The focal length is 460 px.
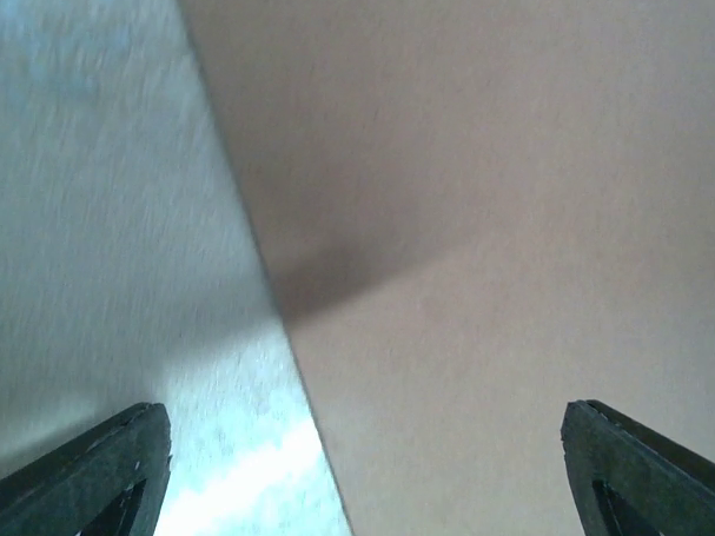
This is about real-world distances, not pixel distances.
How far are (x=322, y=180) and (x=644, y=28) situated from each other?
0.503ft

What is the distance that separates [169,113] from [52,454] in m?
0.064

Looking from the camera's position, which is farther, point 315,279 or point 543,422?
point 543,422

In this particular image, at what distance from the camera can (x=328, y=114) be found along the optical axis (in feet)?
0.362

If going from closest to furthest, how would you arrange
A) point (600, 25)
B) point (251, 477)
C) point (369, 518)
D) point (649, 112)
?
point (251, 477) → point (369, 518) → point (600, 25) → point (649, 112)

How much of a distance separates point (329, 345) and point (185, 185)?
0.052 meters

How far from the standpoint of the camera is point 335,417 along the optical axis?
0.121 m

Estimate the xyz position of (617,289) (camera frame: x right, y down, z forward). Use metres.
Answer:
(0.106, 0.009, 0.185)

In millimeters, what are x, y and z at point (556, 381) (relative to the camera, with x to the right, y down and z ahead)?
(74, 42, 170)

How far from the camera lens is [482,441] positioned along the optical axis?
153mm

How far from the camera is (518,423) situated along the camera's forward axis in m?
0.162

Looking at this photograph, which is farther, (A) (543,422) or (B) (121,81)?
(A) (543,422)

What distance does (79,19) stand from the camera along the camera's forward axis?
0.272 ft

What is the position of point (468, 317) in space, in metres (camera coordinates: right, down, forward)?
(0.034, 0.015, 0.142)

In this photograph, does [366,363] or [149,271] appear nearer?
[149,271]

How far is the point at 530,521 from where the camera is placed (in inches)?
6.79

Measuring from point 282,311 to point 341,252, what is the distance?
0.021m

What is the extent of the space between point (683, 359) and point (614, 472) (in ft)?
0.621

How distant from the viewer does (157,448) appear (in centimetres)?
9.0

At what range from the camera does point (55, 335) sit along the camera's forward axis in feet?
0.285

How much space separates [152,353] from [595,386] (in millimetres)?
167

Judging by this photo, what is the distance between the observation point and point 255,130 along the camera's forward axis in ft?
0.334

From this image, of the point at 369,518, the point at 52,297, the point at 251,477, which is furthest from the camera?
the point at 369,518
